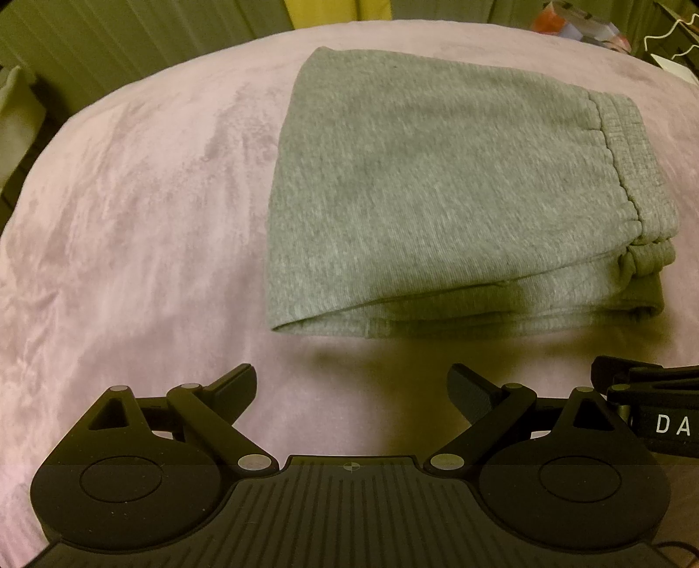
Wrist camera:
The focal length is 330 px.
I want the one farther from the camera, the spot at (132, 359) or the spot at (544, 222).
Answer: The spot at (132, 359)
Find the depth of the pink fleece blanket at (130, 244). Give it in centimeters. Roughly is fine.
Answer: 28 cm
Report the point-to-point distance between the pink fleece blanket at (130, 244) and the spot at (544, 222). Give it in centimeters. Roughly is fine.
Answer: 37 cm
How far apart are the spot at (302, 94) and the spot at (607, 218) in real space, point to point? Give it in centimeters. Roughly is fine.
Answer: 26 cm
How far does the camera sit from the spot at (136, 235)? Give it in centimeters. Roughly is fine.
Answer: 29 cm
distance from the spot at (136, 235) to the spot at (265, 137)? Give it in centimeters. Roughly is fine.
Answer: 17 cm
